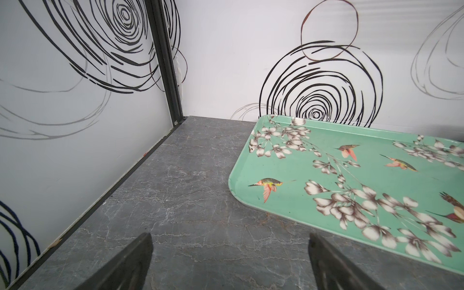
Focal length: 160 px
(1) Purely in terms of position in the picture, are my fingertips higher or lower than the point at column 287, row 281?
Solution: Higher.
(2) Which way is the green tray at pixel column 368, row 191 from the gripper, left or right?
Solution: Right.
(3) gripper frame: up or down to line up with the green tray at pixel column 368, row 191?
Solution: Down.
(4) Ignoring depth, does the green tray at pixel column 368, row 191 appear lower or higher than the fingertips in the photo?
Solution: Higher.
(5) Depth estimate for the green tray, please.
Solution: 26.2cm.
